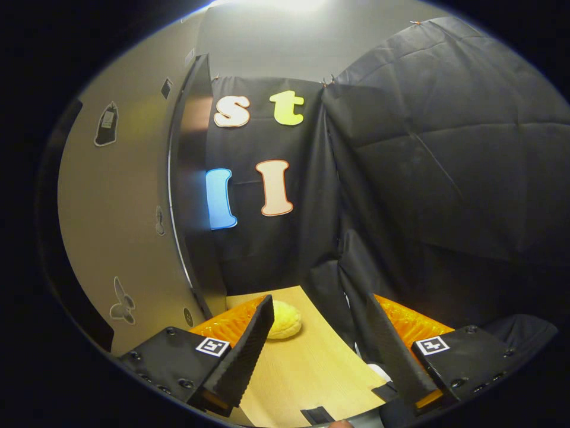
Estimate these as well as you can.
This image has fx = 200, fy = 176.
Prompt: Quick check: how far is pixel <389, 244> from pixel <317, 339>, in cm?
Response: About 45.4 centimeters.

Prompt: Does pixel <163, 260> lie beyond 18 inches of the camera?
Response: No.

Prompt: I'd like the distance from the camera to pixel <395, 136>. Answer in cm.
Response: 46.6 centimeters from the camera.

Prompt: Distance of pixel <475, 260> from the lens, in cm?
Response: 27.1 centimeters or so.

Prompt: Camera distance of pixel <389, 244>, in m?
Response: About 0.605 meters from the camera.

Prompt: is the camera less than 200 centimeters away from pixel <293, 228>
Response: Yes.

